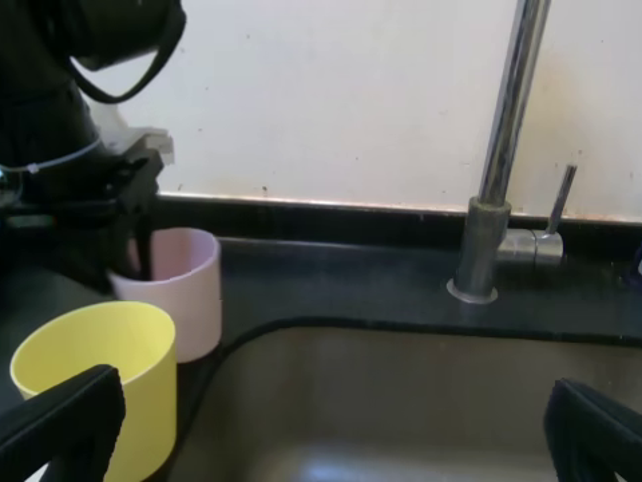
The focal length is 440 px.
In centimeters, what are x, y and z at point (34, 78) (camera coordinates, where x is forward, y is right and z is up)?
(23.0, -14.6, 8.3)

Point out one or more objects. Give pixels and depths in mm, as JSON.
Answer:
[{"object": "faucet", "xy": [510, 147], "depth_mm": 347}]

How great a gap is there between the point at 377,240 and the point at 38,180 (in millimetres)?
319

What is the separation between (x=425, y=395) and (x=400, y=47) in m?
0.319

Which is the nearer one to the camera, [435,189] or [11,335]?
[11,335]

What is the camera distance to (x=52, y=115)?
241 mm

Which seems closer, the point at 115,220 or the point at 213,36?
the point at 115,220

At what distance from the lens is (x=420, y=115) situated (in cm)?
44.1

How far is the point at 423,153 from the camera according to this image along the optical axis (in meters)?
0.456

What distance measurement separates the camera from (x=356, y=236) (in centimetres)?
48.0

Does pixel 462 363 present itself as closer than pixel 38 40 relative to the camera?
No

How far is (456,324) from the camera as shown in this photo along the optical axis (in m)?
0.360

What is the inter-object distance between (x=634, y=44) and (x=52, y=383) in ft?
1.737

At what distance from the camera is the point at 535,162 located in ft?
1.472

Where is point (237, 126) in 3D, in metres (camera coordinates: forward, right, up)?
(0.464, -0.087, 0.120)

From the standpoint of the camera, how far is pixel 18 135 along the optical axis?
23.6 centimetres

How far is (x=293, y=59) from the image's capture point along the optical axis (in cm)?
43.1

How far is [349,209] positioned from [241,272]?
0.134m
